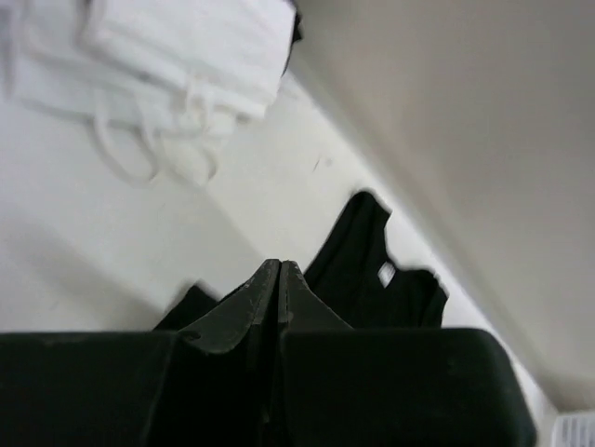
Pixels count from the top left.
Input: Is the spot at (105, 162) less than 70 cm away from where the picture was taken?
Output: Yes.
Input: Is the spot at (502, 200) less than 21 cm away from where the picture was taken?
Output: No.
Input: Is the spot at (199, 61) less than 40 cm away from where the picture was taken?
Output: Yes.
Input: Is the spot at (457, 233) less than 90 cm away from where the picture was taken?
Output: Yes.
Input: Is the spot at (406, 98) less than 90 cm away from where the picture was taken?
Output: Yes.
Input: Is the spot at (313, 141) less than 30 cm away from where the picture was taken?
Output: No.
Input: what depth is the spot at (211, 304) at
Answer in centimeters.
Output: About 31.2 cm.
